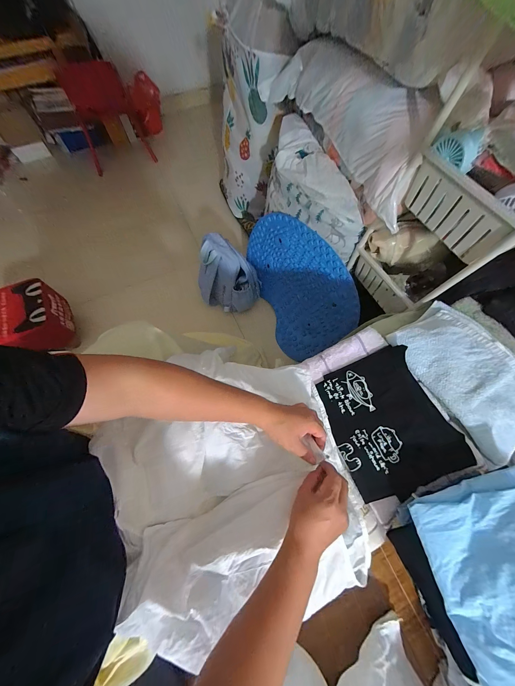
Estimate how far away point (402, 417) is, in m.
0.456
